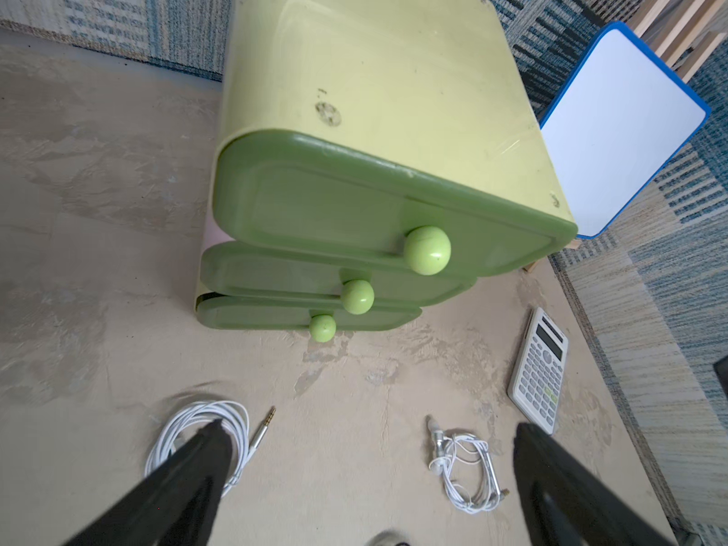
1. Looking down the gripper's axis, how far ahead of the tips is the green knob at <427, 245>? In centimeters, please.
Around 7.4 centimeters.
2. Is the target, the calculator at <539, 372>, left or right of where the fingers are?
Right.
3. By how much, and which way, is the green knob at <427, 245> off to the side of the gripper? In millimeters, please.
25 millimeters right.
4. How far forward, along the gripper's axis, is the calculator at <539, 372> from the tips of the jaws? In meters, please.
Around 0.262 meters.
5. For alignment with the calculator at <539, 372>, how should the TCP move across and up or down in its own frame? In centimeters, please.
23.4 centimeters right, 23.6 centimeters down.
